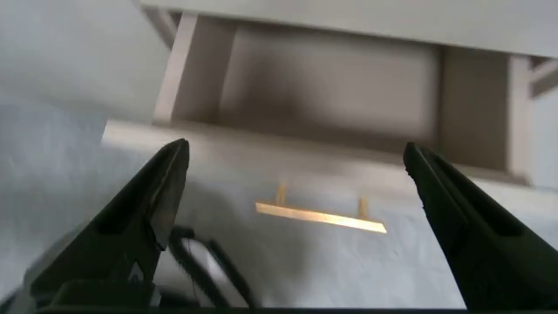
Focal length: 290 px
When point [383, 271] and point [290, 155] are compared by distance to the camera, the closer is point [290, 155].
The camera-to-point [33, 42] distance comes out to 0.342 meters.
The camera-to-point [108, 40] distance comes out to 0.309 meters.
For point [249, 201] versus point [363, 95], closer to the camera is point [363, 95].
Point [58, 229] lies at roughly 0.779 meters from the camera.
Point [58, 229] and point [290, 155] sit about 0.835 meters from each other.
